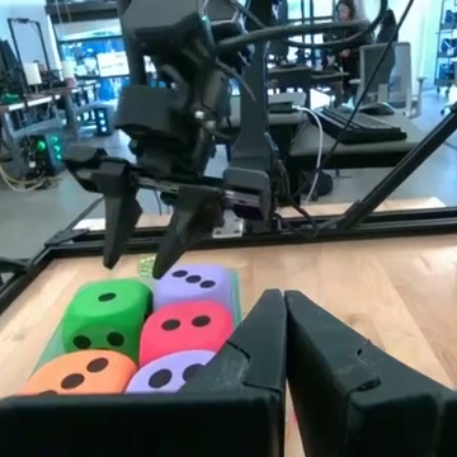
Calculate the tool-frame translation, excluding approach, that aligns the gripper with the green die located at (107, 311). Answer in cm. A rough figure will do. 14 left, 15 down
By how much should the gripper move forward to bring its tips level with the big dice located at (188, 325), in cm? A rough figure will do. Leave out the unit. 22
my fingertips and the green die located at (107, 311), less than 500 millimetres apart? yes
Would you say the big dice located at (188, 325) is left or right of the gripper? left
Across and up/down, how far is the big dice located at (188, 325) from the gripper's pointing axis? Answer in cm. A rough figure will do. 6 left, 15 down
